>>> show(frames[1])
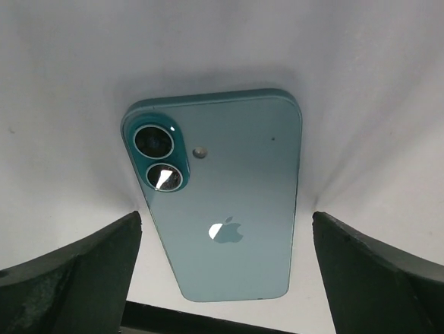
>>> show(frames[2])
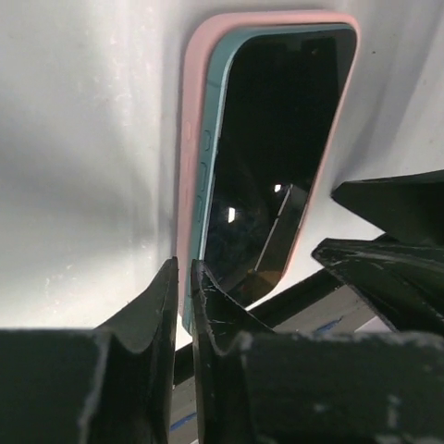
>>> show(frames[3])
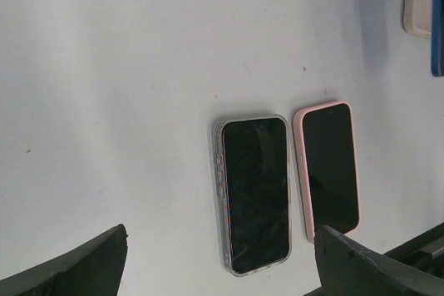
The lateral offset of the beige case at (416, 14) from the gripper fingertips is 23.5 centimeters right.
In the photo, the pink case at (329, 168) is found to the right of the gripper.
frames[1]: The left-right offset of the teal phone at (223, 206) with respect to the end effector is 0.1 centimeters left.
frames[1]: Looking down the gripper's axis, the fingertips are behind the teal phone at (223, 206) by 0.8 centimeters.
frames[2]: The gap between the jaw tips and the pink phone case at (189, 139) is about 5.2 centimeters.
